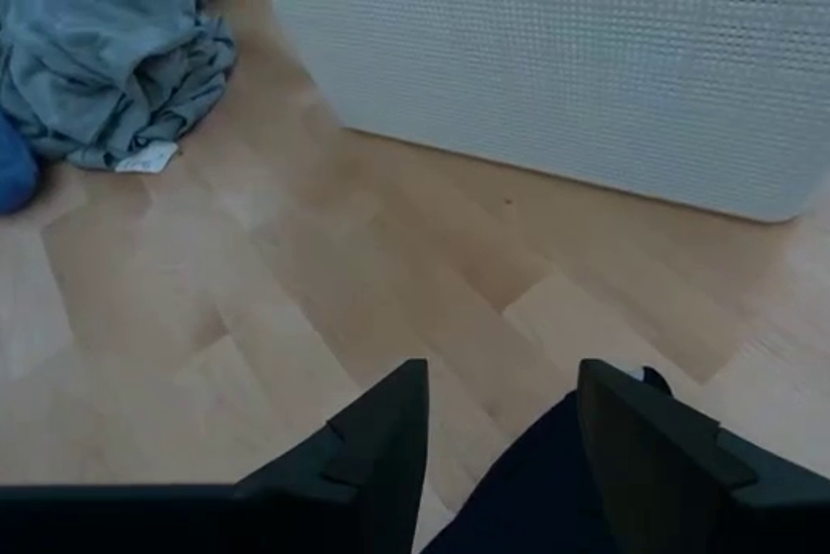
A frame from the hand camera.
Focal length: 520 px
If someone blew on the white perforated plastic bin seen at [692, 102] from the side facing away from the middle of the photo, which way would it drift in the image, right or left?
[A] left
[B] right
[A] left
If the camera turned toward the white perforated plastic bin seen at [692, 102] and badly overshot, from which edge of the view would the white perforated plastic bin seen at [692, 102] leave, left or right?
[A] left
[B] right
[A] left
